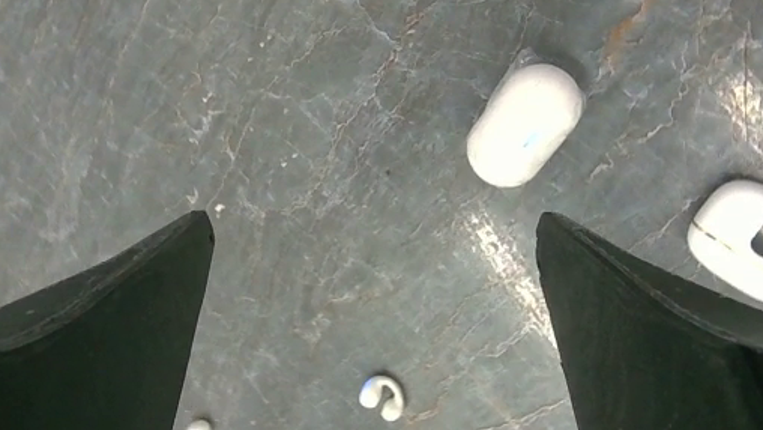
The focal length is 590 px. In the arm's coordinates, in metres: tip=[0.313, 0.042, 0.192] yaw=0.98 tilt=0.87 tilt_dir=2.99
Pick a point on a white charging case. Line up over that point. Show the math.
White charging case: at (751, 235)
Going straight down, the gripper lands at: (517, 156)
Error right in the image ≈ 0.100 m
Error up in the image ≈ -0.029 m
Image right, in the arm's axes = (cos(yaw), sin(yaw)) = (cos(0.98), sin(0.98)) = (0.557, 0.830)
Image up, in the arm's axes = (-sin(yaw), cos(yaw)) = (-0.830, 0.557)
Move = error right × image right + error up × image up = 0.100 × (0.557, 0.830) + (-0.029) × (-0.830, 0.557) = (0.080, 0.067) m
Goal = tip + move = (0.313, 0.042) + (0.080, 0.067) = (0.393, 0.109) m
Distance to move = √(0.080² + 0.067²) = 0.104 m
Lined up to begin with (within 0.02 m)? 0.104 ≥ 0.02, so no
